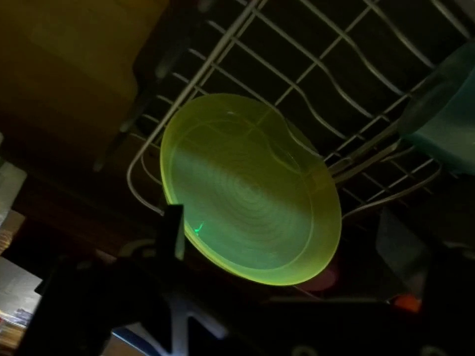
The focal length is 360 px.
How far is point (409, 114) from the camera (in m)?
0.307
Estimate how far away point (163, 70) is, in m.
0.288
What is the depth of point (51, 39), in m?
0.396
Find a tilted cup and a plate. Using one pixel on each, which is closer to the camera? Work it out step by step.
Tilted cup: at (470, 119), depth ≈ 26.2 cm
Plate: at (247, 193), depth ≈ 32.8 cm
Depths: 26.2 < 32.8
Answer: tilted cup
